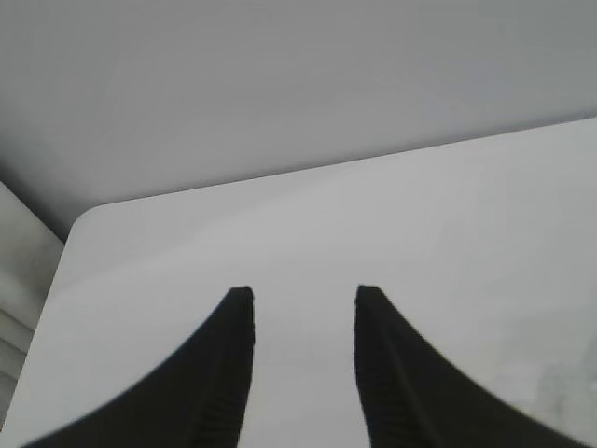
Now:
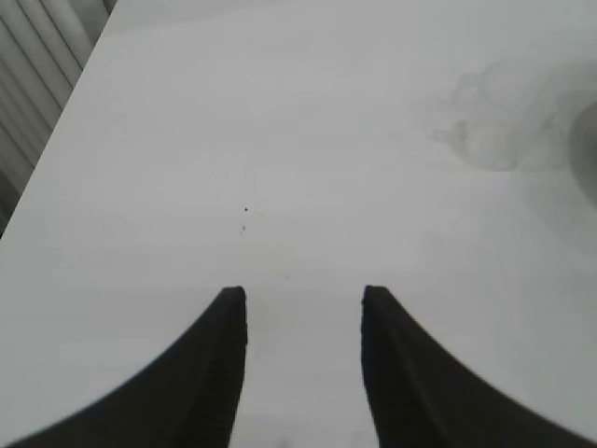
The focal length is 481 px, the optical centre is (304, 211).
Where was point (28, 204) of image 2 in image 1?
out of view
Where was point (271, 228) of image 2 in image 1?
out of view
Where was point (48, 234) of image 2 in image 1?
out of view
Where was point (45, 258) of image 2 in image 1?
out of view
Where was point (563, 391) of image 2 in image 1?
out of view
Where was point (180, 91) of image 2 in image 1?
hidden
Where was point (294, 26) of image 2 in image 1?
[293, 258]
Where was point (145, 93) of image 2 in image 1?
hidden
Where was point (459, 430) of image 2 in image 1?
on the gripper
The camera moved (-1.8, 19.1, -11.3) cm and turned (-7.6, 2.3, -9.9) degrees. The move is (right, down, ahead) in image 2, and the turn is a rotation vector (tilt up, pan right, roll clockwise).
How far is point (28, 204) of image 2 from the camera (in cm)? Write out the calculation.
Match in image 1: out of view, so can't triangulate
Depth ≈ 41.0 cm
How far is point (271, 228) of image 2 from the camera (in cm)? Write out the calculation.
Match in image 1: out of view, so can't triangulate
Depth ≈ 39.4 cm
